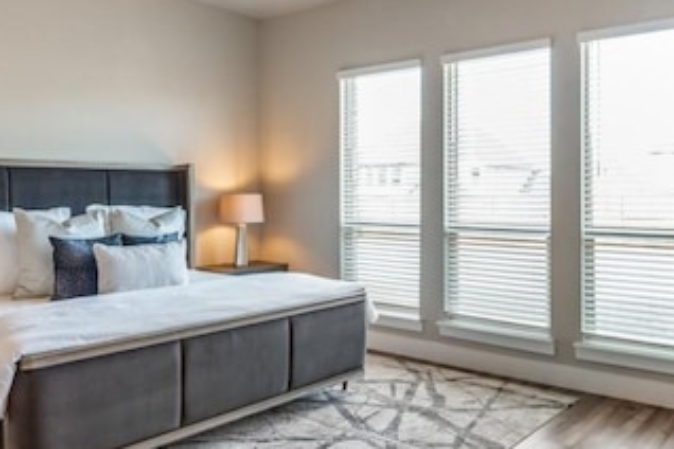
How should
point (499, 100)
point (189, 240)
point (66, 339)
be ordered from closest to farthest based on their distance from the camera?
point (66, 339)
point (499, 100)
point (189, 240)

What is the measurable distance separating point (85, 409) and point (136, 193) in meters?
2.62

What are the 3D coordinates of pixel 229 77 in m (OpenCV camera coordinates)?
(-0.96, -1.37, 6.21)

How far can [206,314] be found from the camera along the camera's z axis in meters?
3.56

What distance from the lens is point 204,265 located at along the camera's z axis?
600 cm

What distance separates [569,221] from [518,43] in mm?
1298

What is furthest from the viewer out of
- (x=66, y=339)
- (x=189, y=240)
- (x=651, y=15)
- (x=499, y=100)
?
(x=189, y=240)

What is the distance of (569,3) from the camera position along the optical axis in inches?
166

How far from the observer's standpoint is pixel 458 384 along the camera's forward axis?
4530 millimetres

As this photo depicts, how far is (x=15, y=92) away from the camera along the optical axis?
492 cm

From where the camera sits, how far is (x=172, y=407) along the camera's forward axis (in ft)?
11.1

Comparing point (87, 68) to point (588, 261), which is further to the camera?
point (87, 68)

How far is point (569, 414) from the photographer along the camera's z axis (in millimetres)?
3877

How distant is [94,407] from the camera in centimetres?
311

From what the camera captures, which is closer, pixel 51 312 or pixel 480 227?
pixel 51 312

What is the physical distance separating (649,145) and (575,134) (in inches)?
19.4

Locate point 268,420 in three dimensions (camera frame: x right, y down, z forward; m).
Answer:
(-0.38, 1.14, 3.94)

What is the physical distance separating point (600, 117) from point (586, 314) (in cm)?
132

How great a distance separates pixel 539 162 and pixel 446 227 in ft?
3.06

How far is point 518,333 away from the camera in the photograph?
4.60 meters

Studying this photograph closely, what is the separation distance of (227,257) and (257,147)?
3.59 feet

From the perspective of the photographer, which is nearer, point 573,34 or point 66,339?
point 66,339

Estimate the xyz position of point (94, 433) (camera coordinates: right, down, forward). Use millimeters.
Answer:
(-1065, 929, 3123)
